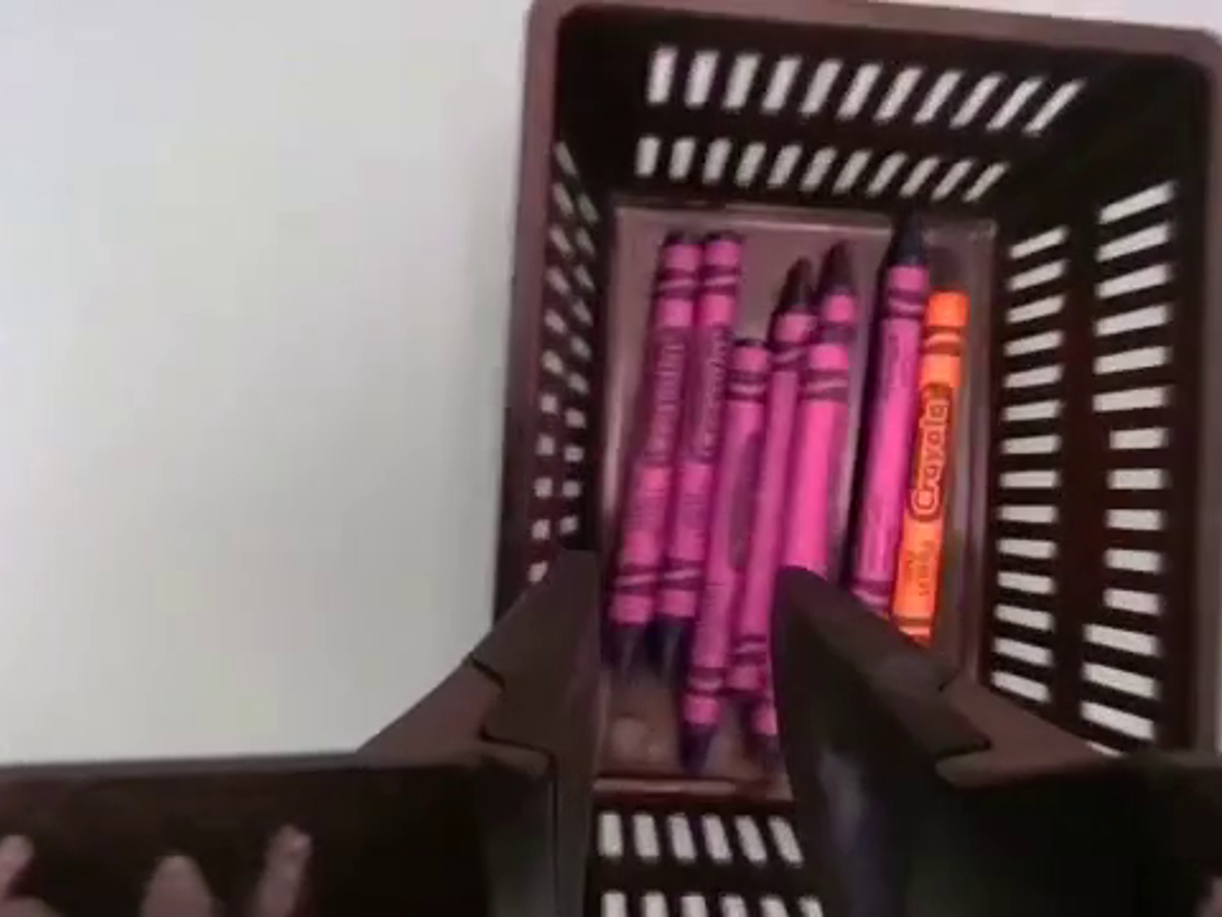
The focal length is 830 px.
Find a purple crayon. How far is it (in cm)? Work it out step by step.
Position in the image: (635, 587)
Edge pixels: (624, 668), (682, 237)
Size in the image = sqrt((682 - 624)**2 + (668 - 237)**2) = 435 px
Physical size ~ 8.9 cm
Depth = focal length * physical size / size in the image = 830 * 8.9 / 435 = 17.0 cm
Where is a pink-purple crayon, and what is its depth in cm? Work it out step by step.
Position in the image: (719, 258)
Edge pixels: (669, 675), (725, 236)
Size in the image = sqrt((725 - 669)**2 + (675 - 236)**2) = 443 px
Physical size ~ 9.0 cm
Depth = focal length * physical size / size in the image = 830 * 9.0 / 443 = 16.9 cm
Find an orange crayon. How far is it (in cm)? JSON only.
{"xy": [917, 587], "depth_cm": 16.6}
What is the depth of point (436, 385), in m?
0.177
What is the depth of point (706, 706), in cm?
16.6
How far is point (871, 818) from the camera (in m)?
0.073
